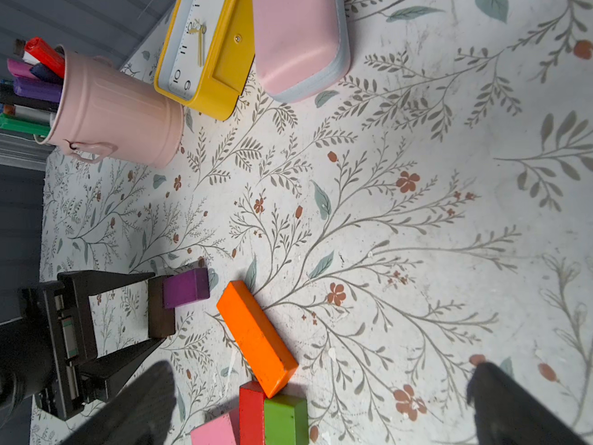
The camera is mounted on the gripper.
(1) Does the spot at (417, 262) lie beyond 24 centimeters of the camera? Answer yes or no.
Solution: no
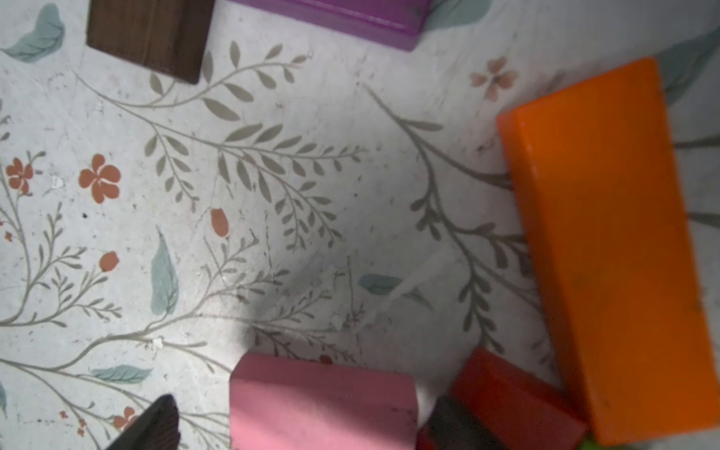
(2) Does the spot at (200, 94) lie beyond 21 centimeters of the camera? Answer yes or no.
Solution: no
